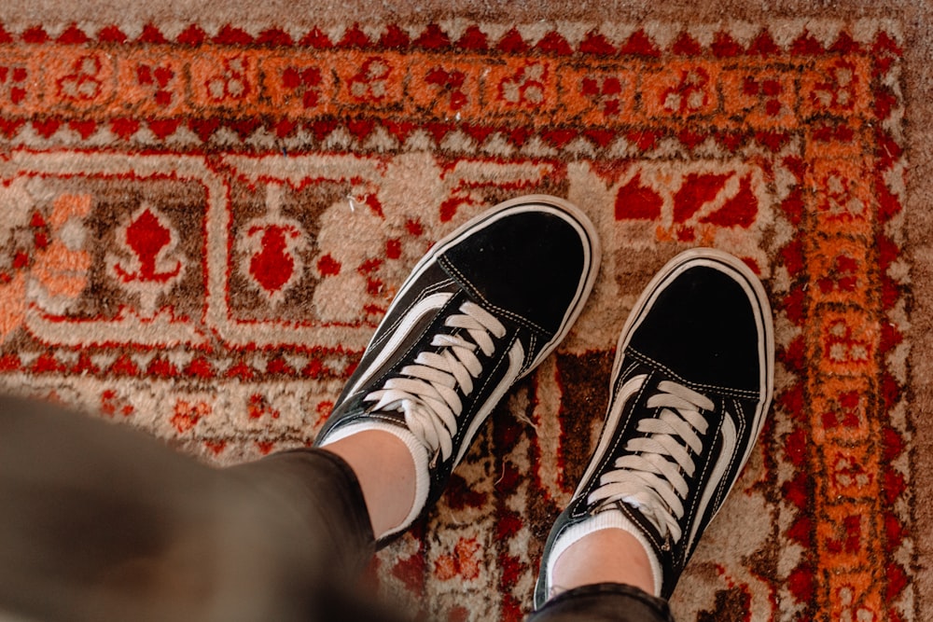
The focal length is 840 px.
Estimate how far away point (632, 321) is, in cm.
56.1
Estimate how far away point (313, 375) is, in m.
0.56
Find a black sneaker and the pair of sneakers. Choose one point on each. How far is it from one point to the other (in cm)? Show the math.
Black sneaker: at (675, 414), depth ≈ 55.6 cm
Pair of sneakers: at (522, 323), depth ≈ 56.0 cm
Offset in the image plane ≈ 11.8 cm
Depth offset = 56.0 - 55.6 = 0.4 cm
Straight-line distance = √(offset in the image plane² + depth offset²) = √(11.8² + 0.4²) = 11.8 cm
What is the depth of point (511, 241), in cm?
56.4
